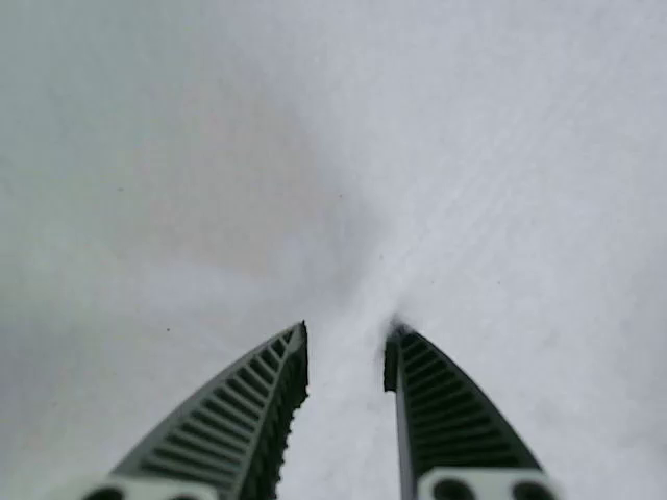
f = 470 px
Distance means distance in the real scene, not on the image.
<question>Measure the straight-line distance from pixel (x=338, y=47) to pixel (x=385, y=167).</question>
<answer>Going straight from pixel (x=338, y=47) to pixel (x=385, y=167) covers 3.9 cm.</answer>
<question>Distance of pixel (x=317, y=186) from the lens?</question>
<answer>The camera is separated from pixel (x=317, y=186) by 14.5 cm.</answer>
<question>Find the depth of pixel (x=384, y=45).</question>
<answer>Pixel (x=384, y=45) lies at roughly 14.6 cm from the camera.</answer>
